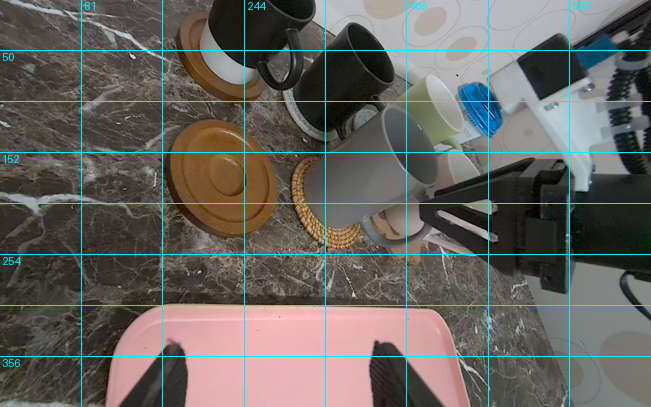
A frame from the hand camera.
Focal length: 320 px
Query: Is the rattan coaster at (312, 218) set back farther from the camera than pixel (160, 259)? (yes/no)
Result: yes
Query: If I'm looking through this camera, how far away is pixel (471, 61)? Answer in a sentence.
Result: The photo places pixel (471, 61) at a depth of 0.744 metres.
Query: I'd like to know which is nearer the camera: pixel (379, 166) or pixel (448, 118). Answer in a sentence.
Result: In the depth comparison of pixel (379, 166) and pixel (448, 118), the closer one is pixel (379, 166).
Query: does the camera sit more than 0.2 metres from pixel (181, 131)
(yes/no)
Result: yes
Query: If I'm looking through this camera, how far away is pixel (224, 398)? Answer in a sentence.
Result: Along the camera's viewing axis, pixel (224, 398) is 0.228 metres out.
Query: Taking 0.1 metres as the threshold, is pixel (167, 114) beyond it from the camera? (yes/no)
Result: yes
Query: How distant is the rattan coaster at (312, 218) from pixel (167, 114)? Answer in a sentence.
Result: Measured point to point, pixel (167, 114) and the rattan coaster at (312, 218) are 0.176 metres apart.
